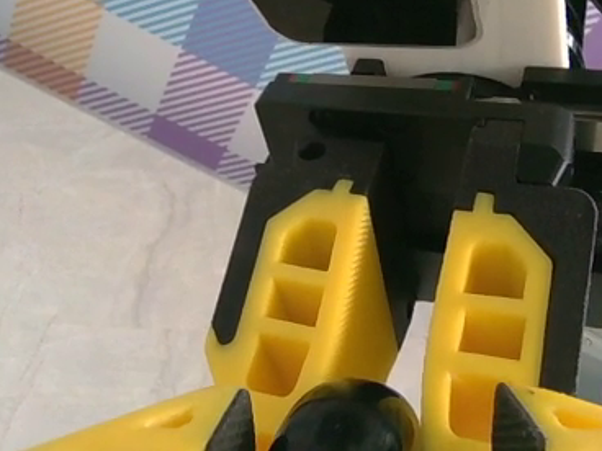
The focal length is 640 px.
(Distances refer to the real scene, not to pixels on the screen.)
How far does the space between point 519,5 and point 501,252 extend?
47mm

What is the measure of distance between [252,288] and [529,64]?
0.076 metres

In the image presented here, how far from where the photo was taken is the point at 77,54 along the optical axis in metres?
0.721

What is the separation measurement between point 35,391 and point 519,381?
1.361 ft

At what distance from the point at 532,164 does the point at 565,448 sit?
0.061 m

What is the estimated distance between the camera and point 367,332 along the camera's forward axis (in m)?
0.137

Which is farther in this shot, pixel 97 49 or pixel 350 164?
pixel 97 49

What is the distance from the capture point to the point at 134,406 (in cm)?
47.1

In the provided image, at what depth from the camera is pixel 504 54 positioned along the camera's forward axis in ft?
0.438

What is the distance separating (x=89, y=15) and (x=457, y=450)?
689 millimetres

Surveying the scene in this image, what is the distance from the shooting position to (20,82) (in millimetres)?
661

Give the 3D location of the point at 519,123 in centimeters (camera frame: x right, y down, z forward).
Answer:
(4.3, -2.0, 12.2)

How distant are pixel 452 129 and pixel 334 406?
66mm

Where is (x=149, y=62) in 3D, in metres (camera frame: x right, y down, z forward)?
(-0.163, -0.178, 0.708)

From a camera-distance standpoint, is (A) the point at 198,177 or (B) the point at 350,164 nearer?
(B) the point at 350,164

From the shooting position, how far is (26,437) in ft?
1.409

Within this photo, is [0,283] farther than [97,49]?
No

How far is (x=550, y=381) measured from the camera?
10.2cm

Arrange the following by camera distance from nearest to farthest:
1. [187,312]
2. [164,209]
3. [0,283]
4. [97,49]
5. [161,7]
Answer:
[0,283]
[187,312]
[164,209]
[161,7]
[97,49]

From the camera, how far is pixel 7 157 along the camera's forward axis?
1.920ft

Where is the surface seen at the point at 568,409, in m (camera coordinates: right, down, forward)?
(0.033, 0.023, 0.079)

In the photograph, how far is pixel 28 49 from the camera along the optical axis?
73.0 centimetres

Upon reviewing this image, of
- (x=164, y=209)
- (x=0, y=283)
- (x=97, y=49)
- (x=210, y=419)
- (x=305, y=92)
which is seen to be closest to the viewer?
(x=210, y=419)
